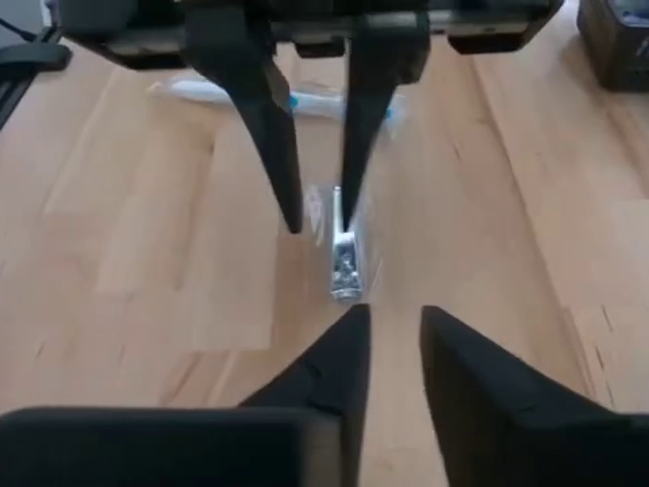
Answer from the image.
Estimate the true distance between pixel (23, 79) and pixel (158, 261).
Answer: 22.3 cm
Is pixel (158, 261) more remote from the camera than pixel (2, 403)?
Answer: yes
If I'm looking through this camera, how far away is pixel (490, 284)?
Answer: 21.1 cm
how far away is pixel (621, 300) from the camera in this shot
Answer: 19.9 cm
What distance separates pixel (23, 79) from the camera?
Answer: 34.8 cm
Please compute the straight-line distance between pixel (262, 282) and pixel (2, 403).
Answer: 12.1 cm
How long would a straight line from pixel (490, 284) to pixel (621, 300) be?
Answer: 6.3 cm
